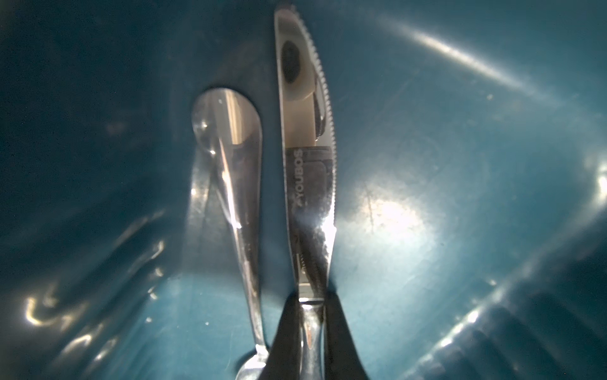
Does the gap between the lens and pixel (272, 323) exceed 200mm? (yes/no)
no
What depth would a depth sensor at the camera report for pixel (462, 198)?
73mm
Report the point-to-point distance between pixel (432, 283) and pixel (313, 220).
63mm
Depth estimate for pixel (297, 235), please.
74mm
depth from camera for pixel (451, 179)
69mm
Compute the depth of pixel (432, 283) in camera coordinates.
92mm
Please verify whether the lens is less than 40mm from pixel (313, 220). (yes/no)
no
